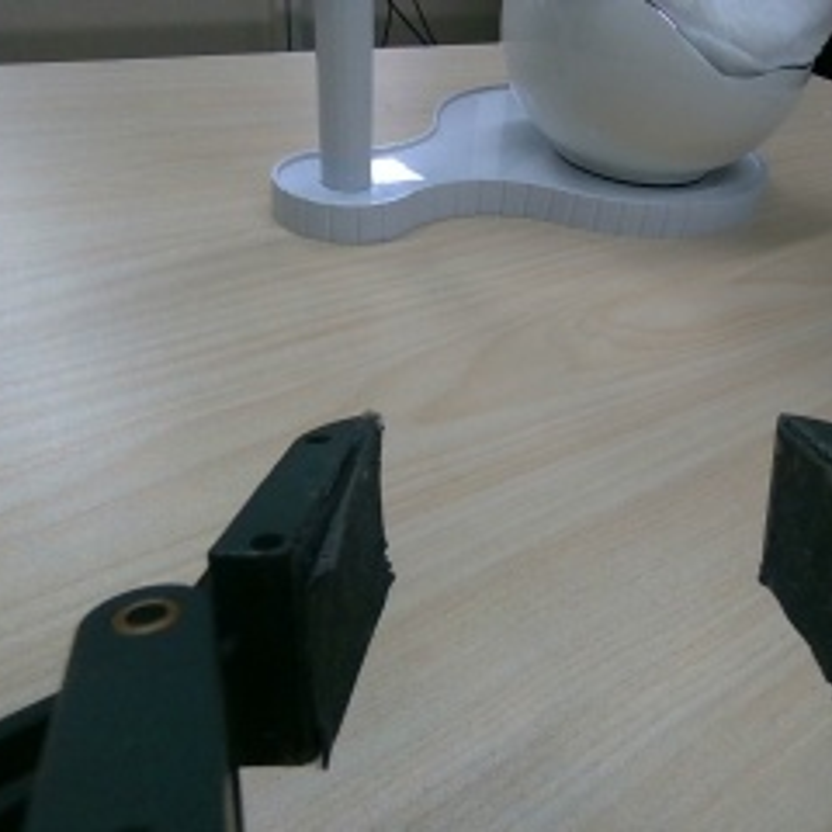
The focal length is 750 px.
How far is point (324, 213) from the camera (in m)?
0.275
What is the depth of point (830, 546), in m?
0.086
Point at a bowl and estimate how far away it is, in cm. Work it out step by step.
Location: (646, 116)
Edges: (514, 91), (799, 91)
Size in pixels = 799 - 514 = 285 px
Actual size ≈ 11.6 cm
Distance = focal length · actual size / size in pixels = 750 · 11.6 / 285 = 30.5 cm
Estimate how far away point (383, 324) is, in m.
0.241
